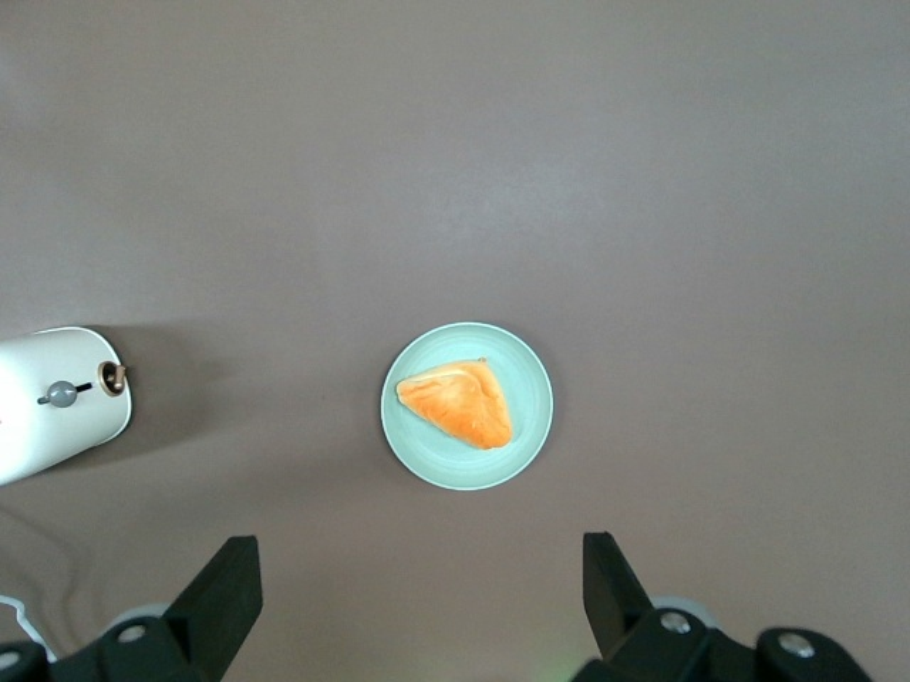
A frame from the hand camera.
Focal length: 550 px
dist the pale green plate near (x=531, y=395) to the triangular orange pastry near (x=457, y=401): 9.5 centimeters
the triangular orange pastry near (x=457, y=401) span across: 9.4 centimeters
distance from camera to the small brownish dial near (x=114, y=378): 59.0 centimeters
